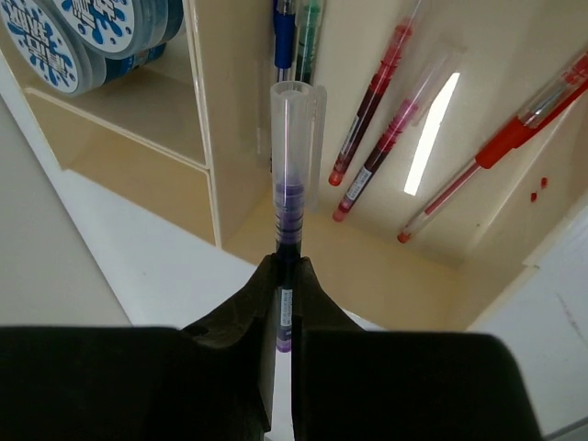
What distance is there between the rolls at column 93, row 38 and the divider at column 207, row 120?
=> Roughly 7.2 cm in a straight line.
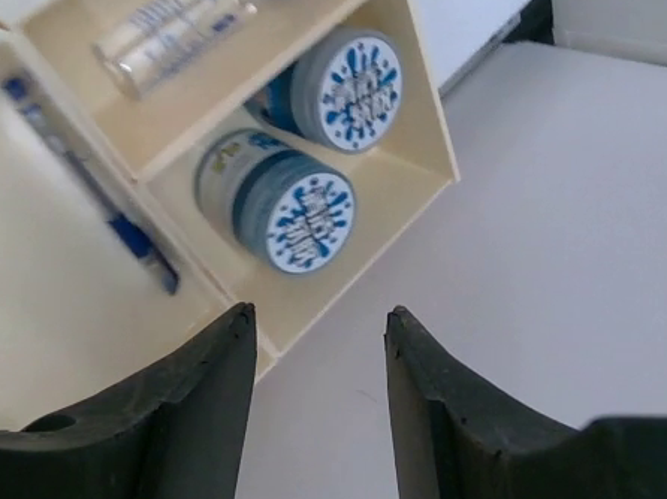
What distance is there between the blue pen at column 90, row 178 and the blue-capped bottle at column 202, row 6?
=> Roughly 10.1 cm in a straight line.
